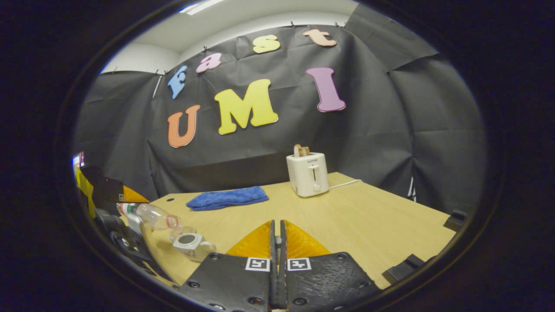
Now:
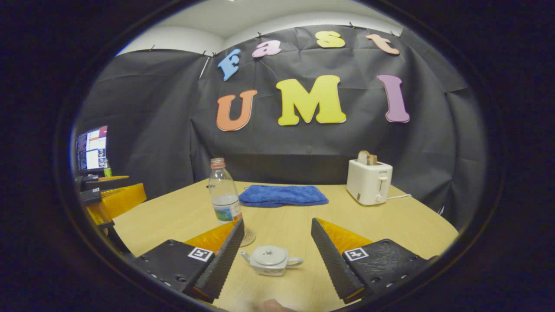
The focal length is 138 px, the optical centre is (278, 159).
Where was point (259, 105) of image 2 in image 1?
[202, 118]
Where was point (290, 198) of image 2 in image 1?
[231, 199]
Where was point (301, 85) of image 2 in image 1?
[235, 94]
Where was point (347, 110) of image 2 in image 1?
[278, 109]
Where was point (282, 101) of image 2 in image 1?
[220, 111]
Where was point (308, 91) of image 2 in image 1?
[242, 98]
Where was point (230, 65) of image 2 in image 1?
[177, 83]
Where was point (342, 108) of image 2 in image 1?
[273, 108]
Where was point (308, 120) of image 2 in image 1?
[244, 126]
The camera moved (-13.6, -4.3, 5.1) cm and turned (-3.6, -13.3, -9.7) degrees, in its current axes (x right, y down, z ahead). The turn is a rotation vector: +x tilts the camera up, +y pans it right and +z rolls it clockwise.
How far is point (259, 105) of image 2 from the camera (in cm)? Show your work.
Same point in image 1: (202, 118)
Lens distortion: too large to triangulate
Depth ≈ 78.8 cm
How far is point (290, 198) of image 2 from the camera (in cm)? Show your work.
Same point in image 1: (231, 199)
Lens distortion: too large to triangulate
Depth ≈ 51.4 cm
